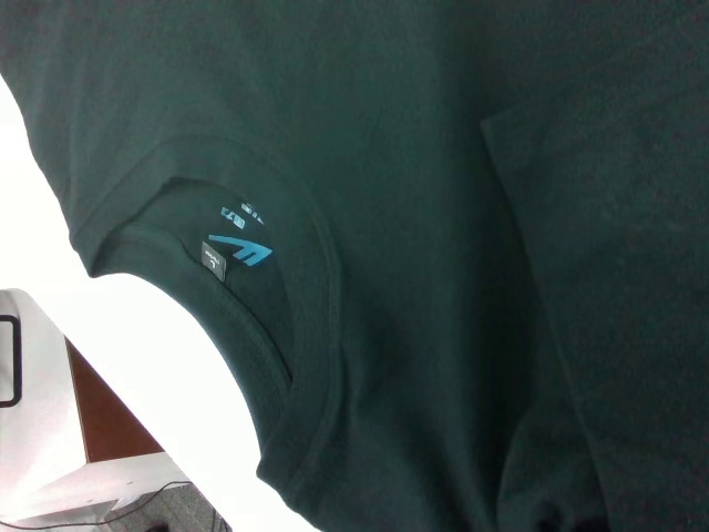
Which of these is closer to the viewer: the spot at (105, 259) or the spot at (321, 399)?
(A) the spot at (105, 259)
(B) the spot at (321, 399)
B
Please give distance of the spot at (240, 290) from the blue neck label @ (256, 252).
20 mm
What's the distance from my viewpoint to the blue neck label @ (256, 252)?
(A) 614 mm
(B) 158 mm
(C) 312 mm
C
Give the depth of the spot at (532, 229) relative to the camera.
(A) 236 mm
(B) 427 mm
A
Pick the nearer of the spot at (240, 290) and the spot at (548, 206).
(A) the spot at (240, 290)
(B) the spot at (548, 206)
B
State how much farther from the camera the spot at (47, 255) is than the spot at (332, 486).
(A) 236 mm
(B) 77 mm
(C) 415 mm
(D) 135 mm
D
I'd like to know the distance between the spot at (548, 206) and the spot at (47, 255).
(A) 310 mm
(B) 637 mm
A
